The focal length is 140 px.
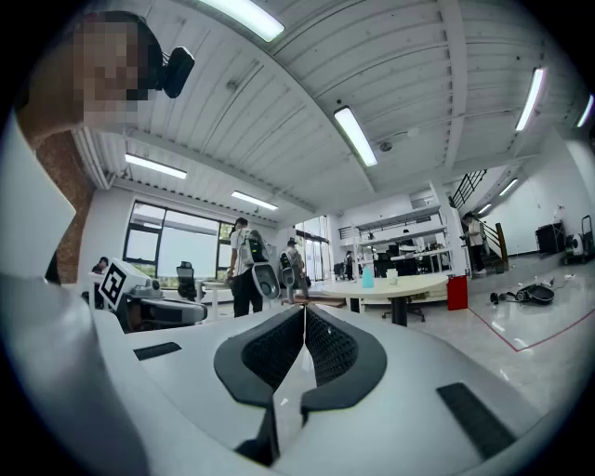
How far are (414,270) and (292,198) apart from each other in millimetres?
3573

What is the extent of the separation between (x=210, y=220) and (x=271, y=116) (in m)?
3.727

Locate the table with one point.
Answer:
[413,285]

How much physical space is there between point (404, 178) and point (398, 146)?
113.8 cm

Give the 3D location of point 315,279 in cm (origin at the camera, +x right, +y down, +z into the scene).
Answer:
(55.7, 195.0, 616.8)

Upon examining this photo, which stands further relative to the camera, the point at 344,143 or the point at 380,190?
the point at 380,190

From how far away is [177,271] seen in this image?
249.0 cm

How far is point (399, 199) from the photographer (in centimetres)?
632.6

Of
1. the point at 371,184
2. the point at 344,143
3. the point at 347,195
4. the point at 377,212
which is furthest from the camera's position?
the point at 377,212

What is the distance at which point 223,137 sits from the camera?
174.5 centimetres

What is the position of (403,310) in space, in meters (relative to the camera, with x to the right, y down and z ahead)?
(0.644, 0.478, 0.719)

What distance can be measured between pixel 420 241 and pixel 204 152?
28.469 ft

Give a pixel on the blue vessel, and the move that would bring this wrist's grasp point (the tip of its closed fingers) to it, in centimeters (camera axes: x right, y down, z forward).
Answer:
[369,278], offset (44.8, 22.7, 75.4)

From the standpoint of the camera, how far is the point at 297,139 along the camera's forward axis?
1.995 meters

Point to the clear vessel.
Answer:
(391, 276)

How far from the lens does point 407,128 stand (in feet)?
5.252

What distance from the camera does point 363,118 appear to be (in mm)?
1579

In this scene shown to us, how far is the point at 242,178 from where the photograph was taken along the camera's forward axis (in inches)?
103.46

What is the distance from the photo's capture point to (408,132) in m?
1.423

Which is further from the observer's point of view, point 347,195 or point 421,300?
point 347,195
